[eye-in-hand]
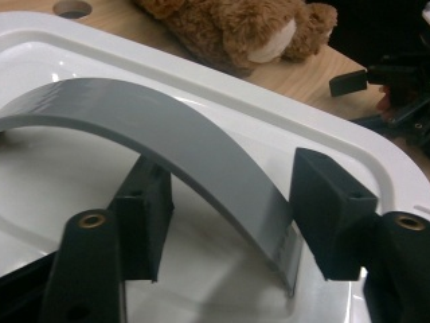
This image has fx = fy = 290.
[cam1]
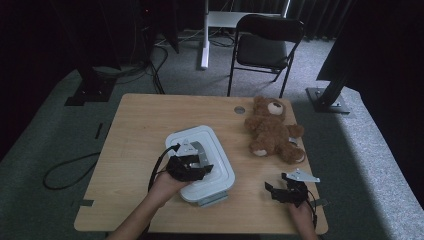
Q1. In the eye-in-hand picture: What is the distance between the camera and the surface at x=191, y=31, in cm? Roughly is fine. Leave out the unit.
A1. 32

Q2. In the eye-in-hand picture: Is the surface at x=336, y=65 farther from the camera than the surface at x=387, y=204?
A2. yes

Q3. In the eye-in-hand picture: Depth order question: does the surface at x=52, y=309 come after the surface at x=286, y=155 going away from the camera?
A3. no

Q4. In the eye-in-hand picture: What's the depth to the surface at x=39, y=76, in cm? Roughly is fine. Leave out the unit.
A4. 14

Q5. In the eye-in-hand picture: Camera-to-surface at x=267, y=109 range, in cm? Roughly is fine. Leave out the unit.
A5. 15

